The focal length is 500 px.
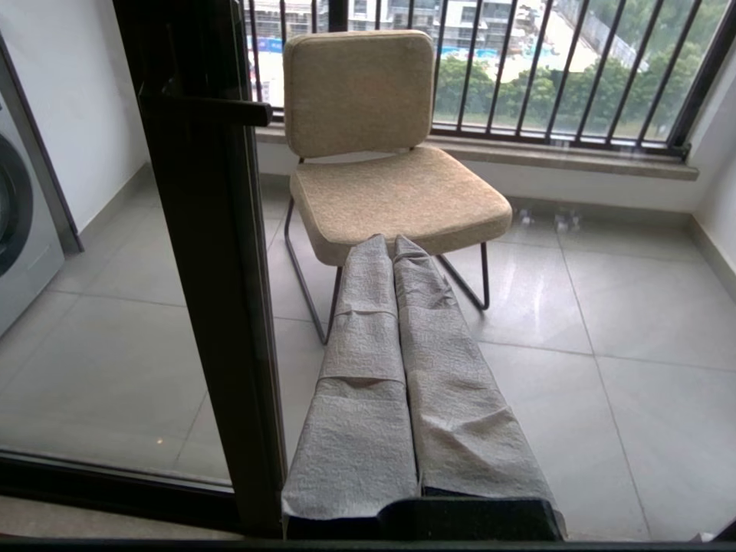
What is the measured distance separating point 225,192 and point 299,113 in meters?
1.20

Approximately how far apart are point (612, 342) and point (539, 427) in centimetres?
45.4

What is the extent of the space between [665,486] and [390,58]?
144.6 centimetres

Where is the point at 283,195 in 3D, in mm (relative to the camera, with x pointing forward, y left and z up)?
(2199, 373, 350)

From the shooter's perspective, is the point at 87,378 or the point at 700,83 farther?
the point at 700,83

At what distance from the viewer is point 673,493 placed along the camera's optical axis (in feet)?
4.12

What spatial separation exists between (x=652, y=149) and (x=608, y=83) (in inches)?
13.78

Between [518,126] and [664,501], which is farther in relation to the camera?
[518,126]

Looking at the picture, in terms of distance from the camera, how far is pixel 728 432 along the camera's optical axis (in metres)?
1.41

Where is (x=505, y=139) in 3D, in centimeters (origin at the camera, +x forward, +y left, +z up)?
(211.0, -56.8, 56.3)

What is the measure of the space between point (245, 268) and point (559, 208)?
74.46 inches

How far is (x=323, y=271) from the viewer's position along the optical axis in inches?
72.15

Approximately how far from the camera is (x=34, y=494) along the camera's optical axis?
1137mm

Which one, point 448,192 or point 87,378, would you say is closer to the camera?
point 87,378

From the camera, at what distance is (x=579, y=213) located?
217.2 centimetres

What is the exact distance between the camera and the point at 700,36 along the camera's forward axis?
186.4 centimetres

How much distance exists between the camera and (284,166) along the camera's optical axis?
2.18 metres

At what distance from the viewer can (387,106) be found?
1705 millimetres

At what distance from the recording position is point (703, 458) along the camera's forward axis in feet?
4.40

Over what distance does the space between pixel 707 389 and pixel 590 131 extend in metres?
1.09

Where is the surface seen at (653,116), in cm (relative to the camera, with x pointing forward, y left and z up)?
(204.4, -113.4, 63.5)
